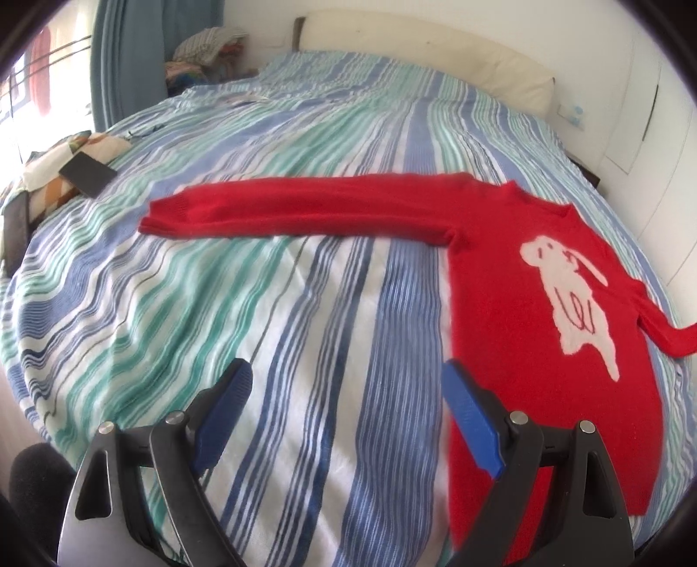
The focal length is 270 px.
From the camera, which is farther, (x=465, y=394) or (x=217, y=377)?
(x=217, y=377)

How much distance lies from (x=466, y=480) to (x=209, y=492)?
14.4cm

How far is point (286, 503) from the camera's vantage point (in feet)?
0.331

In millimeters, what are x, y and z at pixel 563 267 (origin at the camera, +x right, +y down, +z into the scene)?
(283, -28, 263)

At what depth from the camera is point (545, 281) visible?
0.238 metres

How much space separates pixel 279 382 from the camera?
0.147m

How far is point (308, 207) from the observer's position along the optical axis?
25.9 cm

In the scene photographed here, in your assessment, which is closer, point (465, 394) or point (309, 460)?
point (465, 394)

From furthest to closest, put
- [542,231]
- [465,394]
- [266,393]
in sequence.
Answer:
[542,231] > [266,393] > [465,394]

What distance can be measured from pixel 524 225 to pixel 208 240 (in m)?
0.389

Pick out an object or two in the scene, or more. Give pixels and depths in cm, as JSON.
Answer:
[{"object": "white rabbit motif", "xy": [576, 309], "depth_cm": 21.6}]

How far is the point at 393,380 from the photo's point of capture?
0.160 m

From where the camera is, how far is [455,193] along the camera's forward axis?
0.319 metres

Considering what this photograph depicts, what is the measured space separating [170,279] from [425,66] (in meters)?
1.663

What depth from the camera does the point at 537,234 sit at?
0.301 metres

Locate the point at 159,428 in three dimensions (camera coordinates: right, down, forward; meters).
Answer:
(-0.055, 0.041, 0.056)

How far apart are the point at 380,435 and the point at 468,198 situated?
1.020 ft

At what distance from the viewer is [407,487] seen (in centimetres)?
11.5
